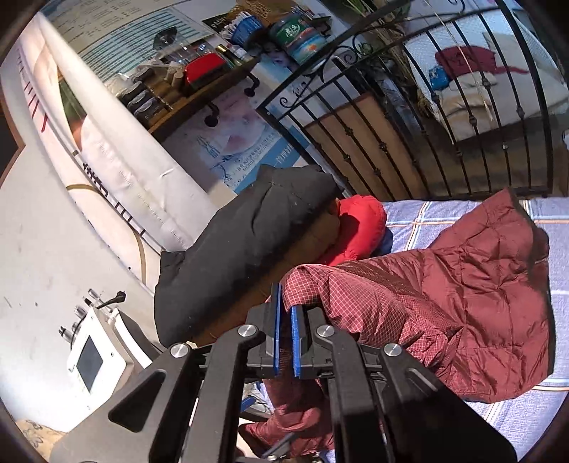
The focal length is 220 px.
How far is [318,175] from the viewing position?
39.3 cm

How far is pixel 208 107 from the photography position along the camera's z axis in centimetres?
96.5

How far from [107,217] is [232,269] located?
1.441ft

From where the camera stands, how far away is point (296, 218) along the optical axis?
0.388 metres

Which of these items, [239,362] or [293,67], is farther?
[293,67]

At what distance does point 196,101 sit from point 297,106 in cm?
55.4

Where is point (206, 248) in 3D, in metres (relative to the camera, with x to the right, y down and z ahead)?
(-0.152, 0.032, 0.419)

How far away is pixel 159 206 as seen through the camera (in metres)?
0.557

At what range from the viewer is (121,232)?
511mm

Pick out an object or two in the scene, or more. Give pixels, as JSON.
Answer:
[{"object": "bed", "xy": [555, 249]}, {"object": "maroon jacket", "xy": [462, 296]}]

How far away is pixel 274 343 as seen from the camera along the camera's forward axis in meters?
0.083

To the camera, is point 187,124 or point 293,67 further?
point 293,67

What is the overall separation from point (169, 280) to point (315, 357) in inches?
18.45

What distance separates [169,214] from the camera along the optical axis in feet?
1.893

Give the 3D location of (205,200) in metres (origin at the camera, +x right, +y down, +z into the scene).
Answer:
(-0.243, -0.100, 0.658)

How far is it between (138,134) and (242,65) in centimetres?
71.3

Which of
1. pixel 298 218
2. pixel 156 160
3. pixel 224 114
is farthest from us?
pixel 224 114

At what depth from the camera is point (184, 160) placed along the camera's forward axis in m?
0.932
